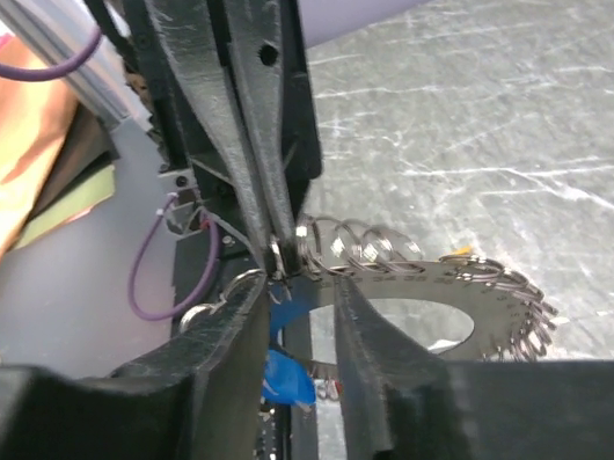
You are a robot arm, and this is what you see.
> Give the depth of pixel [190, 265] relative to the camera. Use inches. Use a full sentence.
In this image, the depth of pixel [190, 265] is roughly 20.8 inches.
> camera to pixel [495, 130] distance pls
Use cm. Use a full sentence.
From the viewpoint of this photo, pixel [495, 130] is 47.8 centimetres away.
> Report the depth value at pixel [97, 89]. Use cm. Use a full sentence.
Pixel [97, 89] lies at roughly 75.8 centimetres from the camera.
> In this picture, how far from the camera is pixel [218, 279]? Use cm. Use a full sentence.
Pixel [218, 279] is at a depth of 50.1 centimetres.
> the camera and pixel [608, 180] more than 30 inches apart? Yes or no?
No
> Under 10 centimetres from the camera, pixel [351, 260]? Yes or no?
No
